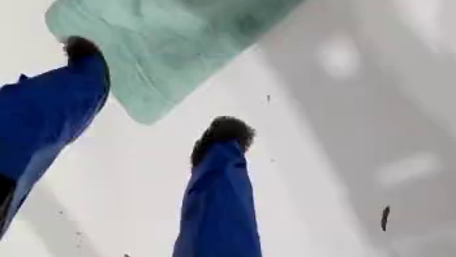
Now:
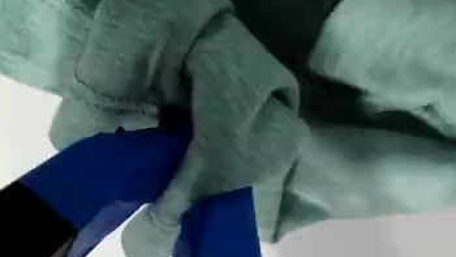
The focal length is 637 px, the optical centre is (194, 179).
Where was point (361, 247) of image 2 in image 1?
[392, 35]
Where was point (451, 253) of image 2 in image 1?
out of view
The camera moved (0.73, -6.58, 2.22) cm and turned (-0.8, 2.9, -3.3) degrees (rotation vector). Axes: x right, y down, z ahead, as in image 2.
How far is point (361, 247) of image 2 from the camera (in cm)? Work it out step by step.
Match in image 1: (392, 35)
Lens distortion: small
Without the rotation = (392, 35) rotated by (0.8, -2.9, 3.3) degrees = (366, 38)
Disparity in y = 38 - 247 = -209 px
Pixels from centre = 38 - 179 = -141 px
Depth = (focal length × move down - pixels from centre × move ahead) / disparity = (637 × (-6.58) - (-141) × 2.22) / (-209) = (-4191.46 - (-313.02)) / (-209) = -3878.44 / (-209) = 18.6 cm
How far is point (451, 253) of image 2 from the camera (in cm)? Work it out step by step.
Match in image 1: out of view, so can't triangulate
Depth ≈ 17.6 cm
